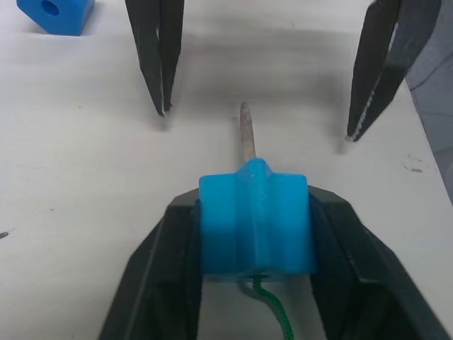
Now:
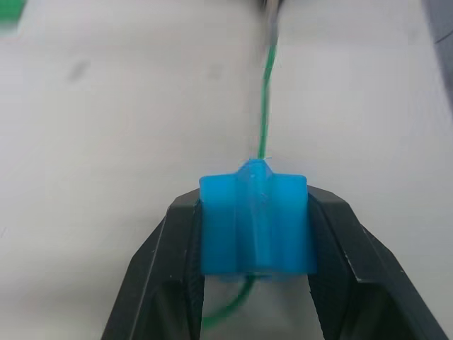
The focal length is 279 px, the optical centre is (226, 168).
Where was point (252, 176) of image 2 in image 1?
moved
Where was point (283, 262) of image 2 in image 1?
on the gripper
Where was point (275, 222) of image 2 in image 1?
moved
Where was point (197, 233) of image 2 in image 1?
on the gripper
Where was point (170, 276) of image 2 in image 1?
on the gripper
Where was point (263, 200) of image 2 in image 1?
moved
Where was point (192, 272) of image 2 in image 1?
on the gripper
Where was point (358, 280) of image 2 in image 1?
on the gripper
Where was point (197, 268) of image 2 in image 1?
on the gripper
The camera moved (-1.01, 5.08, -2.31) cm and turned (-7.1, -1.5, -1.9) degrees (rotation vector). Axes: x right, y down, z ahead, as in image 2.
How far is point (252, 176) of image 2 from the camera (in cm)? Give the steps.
In image 1: it moved, so can't triangulate
Depth ≈ 8.0 cm
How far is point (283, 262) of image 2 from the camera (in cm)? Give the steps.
In image 1: it moves with the camera, so can't triangulate
Depth ≈ 7.3 cm
